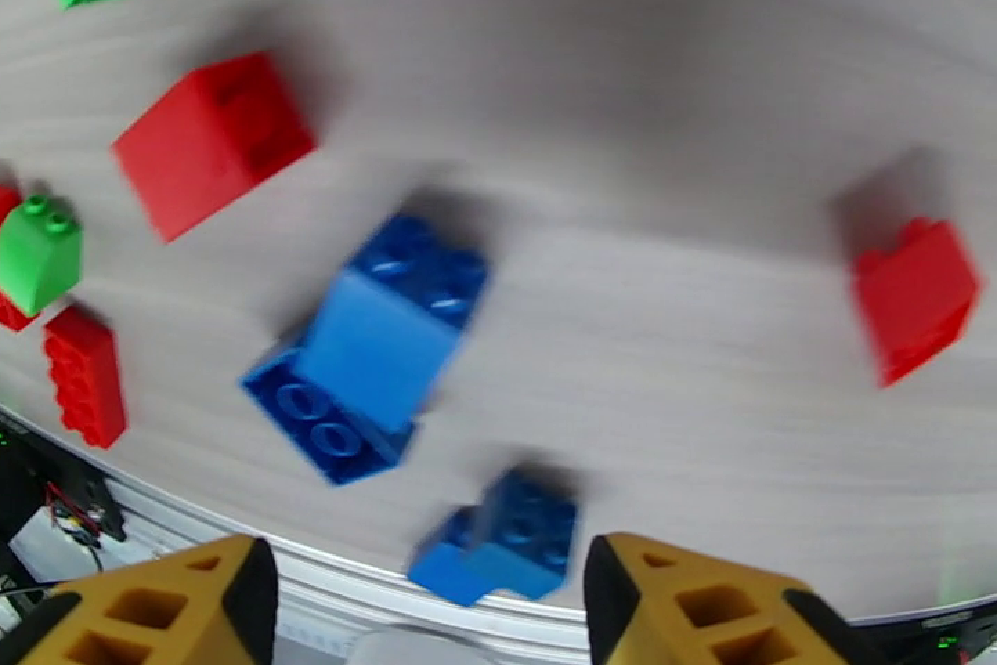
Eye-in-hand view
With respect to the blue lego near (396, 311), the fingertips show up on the right side of the frame.
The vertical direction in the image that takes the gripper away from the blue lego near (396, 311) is down.
